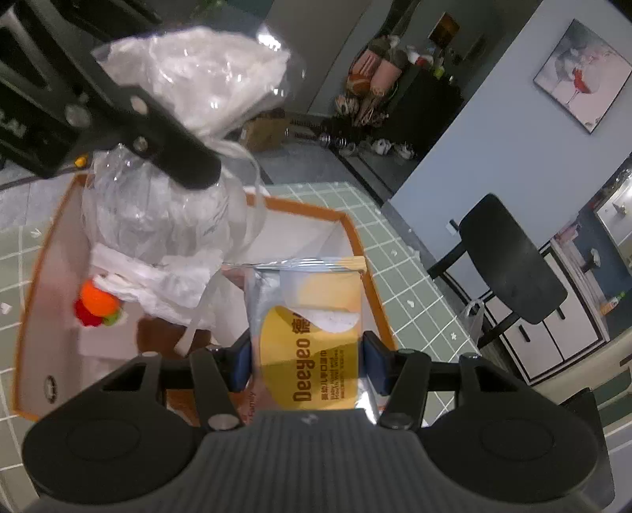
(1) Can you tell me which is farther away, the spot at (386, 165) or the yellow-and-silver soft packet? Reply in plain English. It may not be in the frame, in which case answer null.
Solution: It's the spot at (386, 165).
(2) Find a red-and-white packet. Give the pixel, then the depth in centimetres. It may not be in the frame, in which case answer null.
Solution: null
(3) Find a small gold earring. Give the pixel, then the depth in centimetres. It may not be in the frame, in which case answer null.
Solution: null
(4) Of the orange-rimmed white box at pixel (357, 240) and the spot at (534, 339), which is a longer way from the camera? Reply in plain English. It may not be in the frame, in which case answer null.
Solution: The more distant is the spot at (534, 339).
